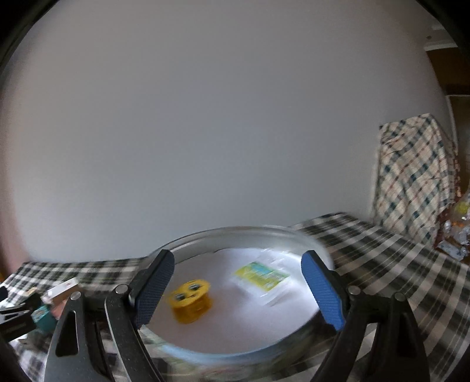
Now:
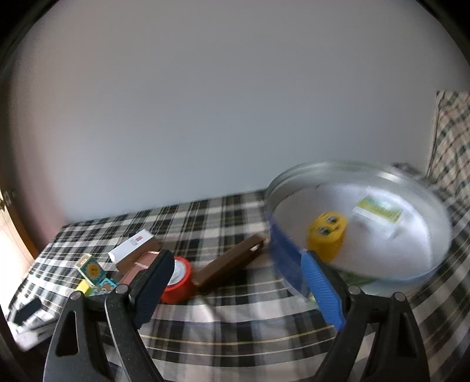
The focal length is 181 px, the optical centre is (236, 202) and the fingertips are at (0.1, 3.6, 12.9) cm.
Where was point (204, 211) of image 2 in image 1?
[121, 268]
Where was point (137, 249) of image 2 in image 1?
[66, 291]
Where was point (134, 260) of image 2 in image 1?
[63, 298]
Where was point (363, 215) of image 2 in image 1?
[241, 281]
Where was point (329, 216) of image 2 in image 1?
[194, 283]
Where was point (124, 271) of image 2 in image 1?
[57, 305]
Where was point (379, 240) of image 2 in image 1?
[254, 306]
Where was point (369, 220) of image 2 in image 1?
[245, 286]
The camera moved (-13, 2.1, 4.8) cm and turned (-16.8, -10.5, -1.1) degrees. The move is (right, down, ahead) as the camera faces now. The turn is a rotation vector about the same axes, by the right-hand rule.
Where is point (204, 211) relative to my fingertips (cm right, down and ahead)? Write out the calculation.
Same point in image 1: (121, 268)
Lens distortion: too large to triangulate
Depth ≈ 34.8 cm
Right of the camera ≈ -6.4 cm
Down from the camera ≈ 1.8 cm
From the fingertips = (right, down, depth) - fingertips = (-6.4, 1.8, 34.8) - (0.1, 3.6, 12.9) = (-6.5, -1.8, 21.9) cm
Is that point where the fingertips would close? no
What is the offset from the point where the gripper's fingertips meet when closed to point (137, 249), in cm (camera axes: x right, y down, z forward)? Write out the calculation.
Same point in image 1: (66, 291)
Lens distortion: too large to triangulate
Depth ≈ 23.0 cm
Right of the camera ≈ -14.5 cm
Down from the camera ≈ 6.9 cm
From the fingertips = (right, down, depth) - fingertips = (-14.5, 6.9, 23.0) - (0.1, 3.6, 12.9) = (-14.6, 3.3, 10.1) cm
Is that point where the fingertips would close? no
